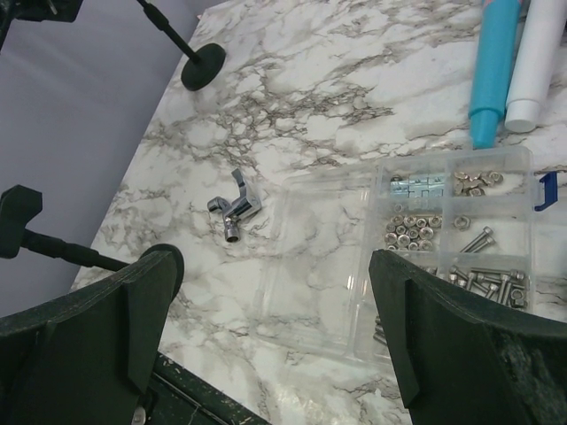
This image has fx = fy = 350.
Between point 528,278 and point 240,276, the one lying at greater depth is point 240,276.
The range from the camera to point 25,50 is 60.6 cm.
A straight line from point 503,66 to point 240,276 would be 37.5 cm long.
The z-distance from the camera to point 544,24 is 33.2 cm.
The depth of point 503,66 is 34.2 cm.
